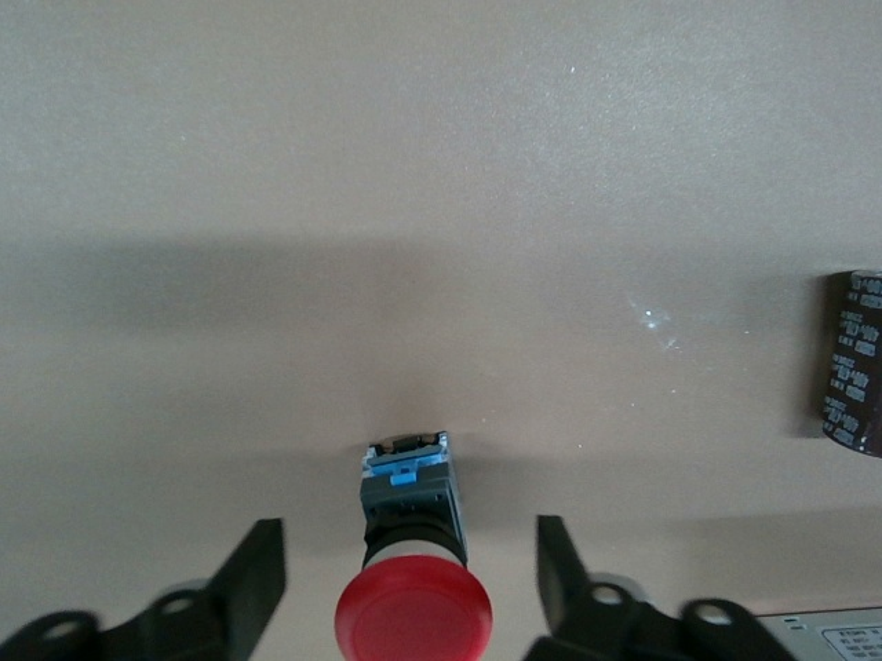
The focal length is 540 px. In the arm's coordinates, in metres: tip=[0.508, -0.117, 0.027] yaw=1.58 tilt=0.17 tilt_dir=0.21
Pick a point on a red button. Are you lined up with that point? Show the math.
Red button: pixel (412, 585)
Going straight down, the gripper lands at: (411, 538)
Error right in the picture: about 0.002 m
Error up in the picture: about 0.014 m (measured parallel to the ground, though from here the point appears below the landing spot)
Picture right, in the arm's axes = (cos(yaw), sin(yaw)) = (cos(1.58), sin(1.58)) = (-0.009, 1.000)
Picture up, in the arm's axes = (-sin(yaw), cos(yaw)) = (-1.000, -0.009)
Move = error right * picture right + error up * picture up = 0.002 * (-0.009, 1.000) + 0.014 * (-1.000, -0.009) = (-0.014, 0.002) m
Goal = tip + move = (0.508, -0.117) + (-0.014, 0.002) = (0.494, -0.115) m
Distance to move = sqrt((-0.014)^2 + 0.002^2) = 0.014 m
Lined up (within 0.02 m)? 0.014 < 0.02, so yes
